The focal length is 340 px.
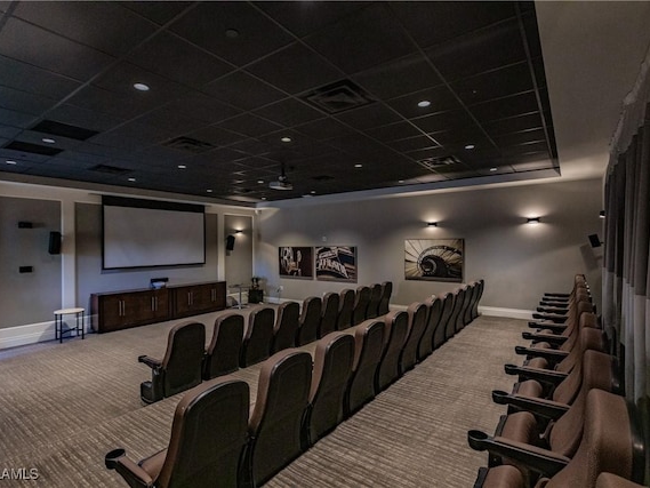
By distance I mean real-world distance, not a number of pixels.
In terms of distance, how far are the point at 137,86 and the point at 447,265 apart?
287 inches

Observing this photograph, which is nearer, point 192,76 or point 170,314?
point 192,76

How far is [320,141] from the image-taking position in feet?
15.8

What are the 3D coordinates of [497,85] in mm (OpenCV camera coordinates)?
(1631, -1501, 3174)

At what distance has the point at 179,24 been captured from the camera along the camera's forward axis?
7.42 feet

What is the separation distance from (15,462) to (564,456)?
3.90 m

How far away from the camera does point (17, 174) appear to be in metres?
6.52

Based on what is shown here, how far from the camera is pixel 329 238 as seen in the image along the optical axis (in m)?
10.2

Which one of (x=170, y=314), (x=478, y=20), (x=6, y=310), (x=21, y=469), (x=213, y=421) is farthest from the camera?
(x=170, y=314)

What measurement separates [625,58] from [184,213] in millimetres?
9399

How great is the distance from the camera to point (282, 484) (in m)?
2.35

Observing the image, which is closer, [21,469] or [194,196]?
[21,469]

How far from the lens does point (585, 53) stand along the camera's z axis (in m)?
2.49

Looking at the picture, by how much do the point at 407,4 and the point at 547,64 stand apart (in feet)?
4.69

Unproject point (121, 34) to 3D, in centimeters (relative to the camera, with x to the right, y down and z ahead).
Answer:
(-143, -147, 236)

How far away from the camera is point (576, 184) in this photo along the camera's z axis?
22.8 ft

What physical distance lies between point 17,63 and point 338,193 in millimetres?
7525

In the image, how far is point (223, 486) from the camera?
201cm

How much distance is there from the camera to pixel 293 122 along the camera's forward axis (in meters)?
4.09

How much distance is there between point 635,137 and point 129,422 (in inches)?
204

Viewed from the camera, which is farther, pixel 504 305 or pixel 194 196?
pixel 194 196

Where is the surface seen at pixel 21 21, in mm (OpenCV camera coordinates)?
(-1988, -1458, 2205)

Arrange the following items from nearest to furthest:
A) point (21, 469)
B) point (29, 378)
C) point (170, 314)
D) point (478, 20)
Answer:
1. point (478, 20)
2. point (21, 469)
3. point (29, 378)
4. point (170, 314)
